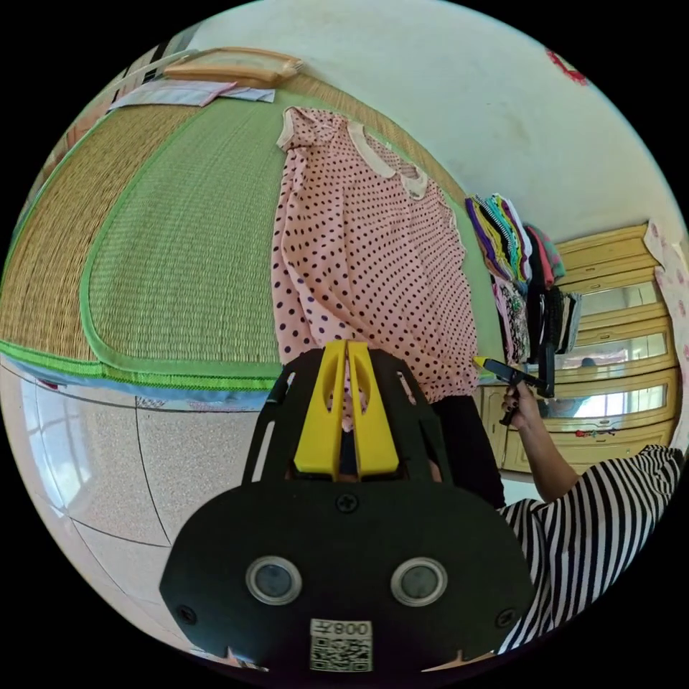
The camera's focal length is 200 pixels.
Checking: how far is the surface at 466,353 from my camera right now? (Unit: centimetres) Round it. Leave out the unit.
57
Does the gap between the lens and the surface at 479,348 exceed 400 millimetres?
Yes
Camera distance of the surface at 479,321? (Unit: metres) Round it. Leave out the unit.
0.74
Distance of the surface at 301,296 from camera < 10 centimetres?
No
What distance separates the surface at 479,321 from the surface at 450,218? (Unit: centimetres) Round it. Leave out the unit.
49
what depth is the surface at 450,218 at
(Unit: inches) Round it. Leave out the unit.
29
